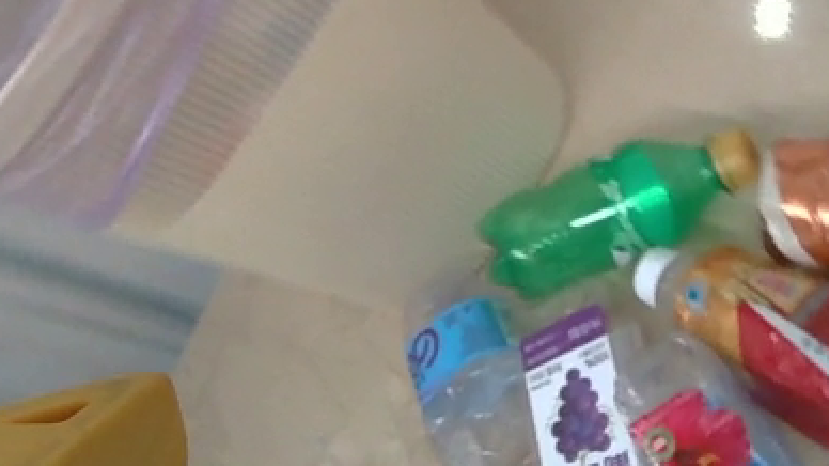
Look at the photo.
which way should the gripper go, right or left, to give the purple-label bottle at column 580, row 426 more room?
left
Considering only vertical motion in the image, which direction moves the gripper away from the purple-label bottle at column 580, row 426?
up
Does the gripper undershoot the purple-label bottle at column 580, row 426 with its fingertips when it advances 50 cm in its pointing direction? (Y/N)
N
